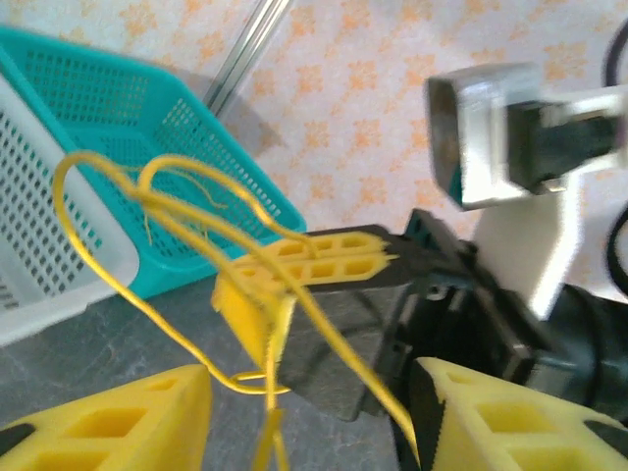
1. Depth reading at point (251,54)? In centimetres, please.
68.4 cm
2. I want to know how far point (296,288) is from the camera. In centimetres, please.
11.9 cm
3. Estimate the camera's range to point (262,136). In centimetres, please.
72.8 cm
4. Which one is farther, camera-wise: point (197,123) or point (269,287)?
Point (197,123)
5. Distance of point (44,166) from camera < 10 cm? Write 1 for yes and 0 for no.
0
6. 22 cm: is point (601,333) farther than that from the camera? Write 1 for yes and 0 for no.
0
